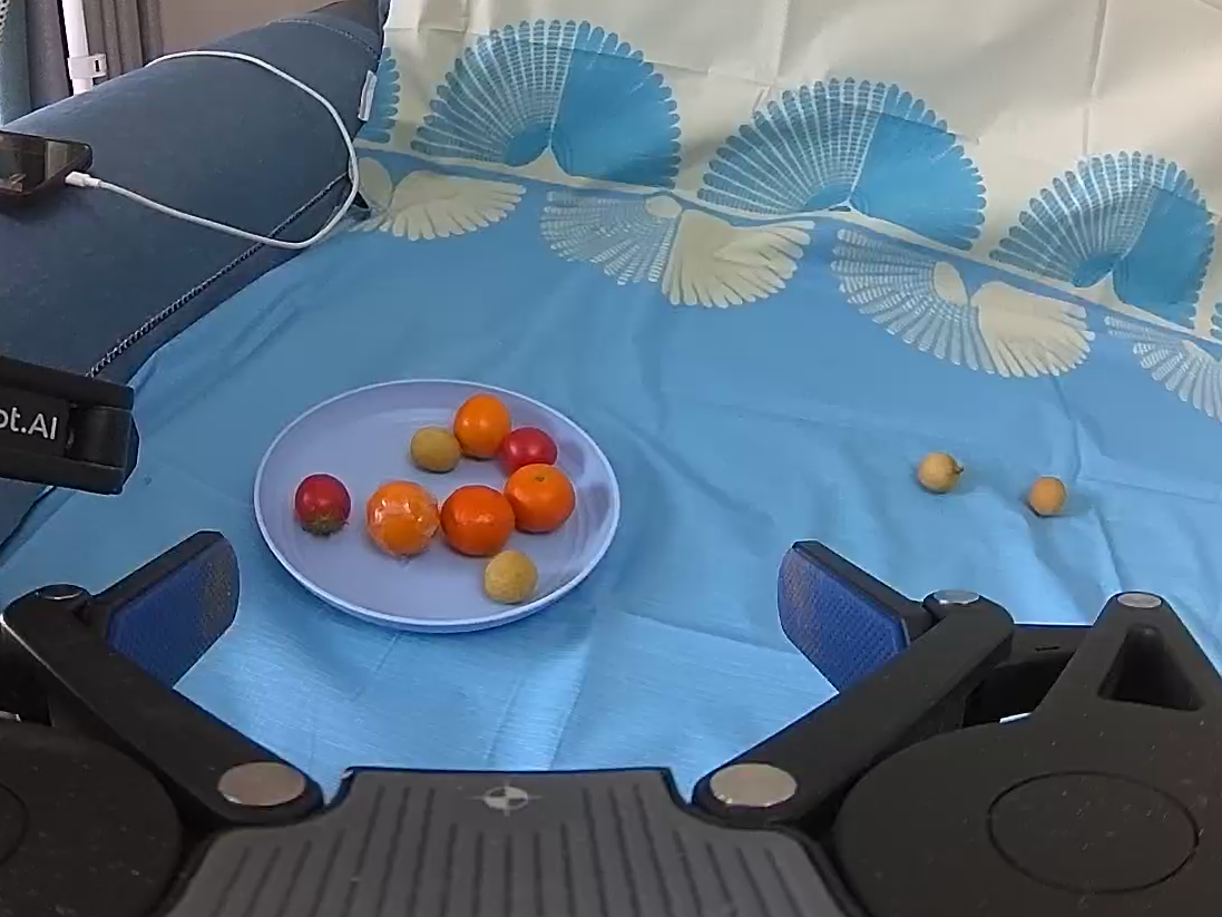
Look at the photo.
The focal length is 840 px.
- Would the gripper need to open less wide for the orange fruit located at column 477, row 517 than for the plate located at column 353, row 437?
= yes
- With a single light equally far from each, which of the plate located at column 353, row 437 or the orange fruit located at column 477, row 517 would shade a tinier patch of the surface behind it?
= the orange fruit
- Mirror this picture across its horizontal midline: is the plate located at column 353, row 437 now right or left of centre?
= left
